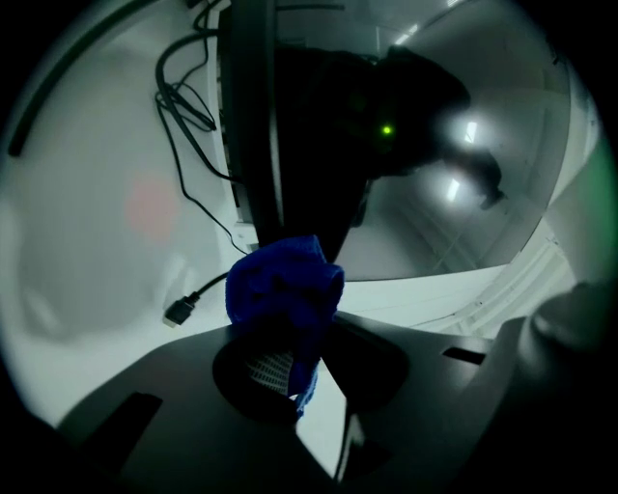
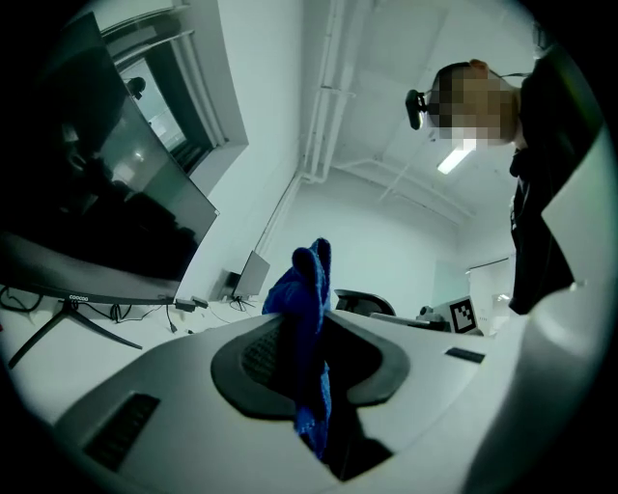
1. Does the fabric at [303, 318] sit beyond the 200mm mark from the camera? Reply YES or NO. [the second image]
NO
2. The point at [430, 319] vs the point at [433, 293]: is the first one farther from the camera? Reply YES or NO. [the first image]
YES
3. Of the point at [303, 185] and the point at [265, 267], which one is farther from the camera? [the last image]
point at [303, 185]
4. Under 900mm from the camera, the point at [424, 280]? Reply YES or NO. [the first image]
YES
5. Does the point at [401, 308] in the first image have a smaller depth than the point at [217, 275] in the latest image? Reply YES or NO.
YES
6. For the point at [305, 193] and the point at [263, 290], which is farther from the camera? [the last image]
point at [305, 193]
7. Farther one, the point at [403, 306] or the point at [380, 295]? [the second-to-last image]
point at [403, 306]
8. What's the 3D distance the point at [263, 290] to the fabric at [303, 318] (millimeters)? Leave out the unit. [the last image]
1975
